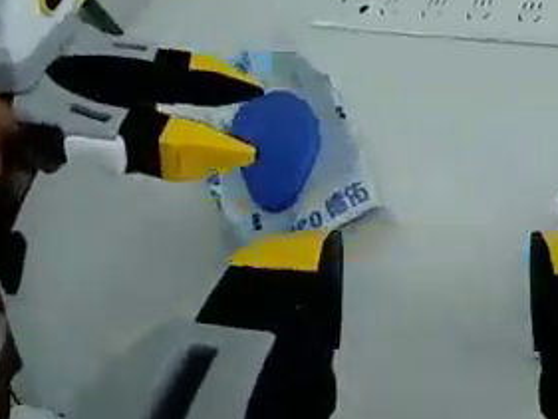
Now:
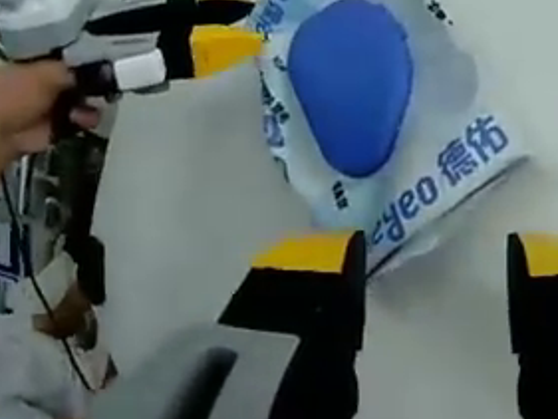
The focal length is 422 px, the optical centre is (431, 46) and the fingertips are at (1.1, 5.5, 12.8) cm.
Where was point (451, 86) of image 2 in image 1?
[341, 160]
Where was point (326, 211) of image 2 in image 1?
[246, 231]
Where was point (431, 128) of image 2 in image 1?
[324, 183]
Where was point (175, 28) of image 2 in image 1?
[147, 111]
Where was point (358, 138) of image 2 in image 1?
[276, 184]
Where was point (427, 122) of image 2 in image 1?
[322, 180]
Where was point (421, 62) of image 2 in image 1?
[325, 142]
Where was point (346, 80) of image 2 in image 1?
[273, 146]
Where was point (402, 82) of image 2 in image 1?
[310, 153]
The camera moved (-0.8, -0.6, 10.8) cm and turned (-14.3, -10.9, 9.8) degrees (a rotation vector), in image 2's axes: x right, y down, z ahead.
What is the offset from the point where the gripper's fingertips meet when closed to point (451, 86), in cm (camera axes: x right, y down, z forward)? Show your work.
Same point in image 1: (341, 160)
Lens distortion: too large to triangulate
Depth by eye ≈ 17.6 cm
Right of the camera = (x − centre x) × depth ÷ focal length = (451 − 431) × 17.6 ÷ 422 = 0.8 cm
Down from the camera = (y − centre y) × depth ÷ focal length = (86 − 46) × 17.6 ÷ 422 = 1.7 cm
Offset = (right, down, depth) − fingertips = (0.8, 1.7, 17.6) − (1.1, 5.5, 12.8) = (-0.3, -3.8, 4.8) cm
Between the fingers? no
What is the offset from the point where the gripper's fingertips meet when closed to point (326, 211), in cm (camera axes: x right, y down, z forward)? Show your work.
Same point in image 1: (246, 231)
Lens distortion: too large to triangulate
Depth by eye ≈ 18.9 cm
Right of the camera ≈ -5.1 cm
Down from the camera ≈ 8.0 cm
Offset = (right, down, depth) − fingertips = (-5.1, 8.0, 18.9) − (1.1, 5.5, 12.8) = (-6.2, 2.5, 6.1) cm
Between the fingers? no
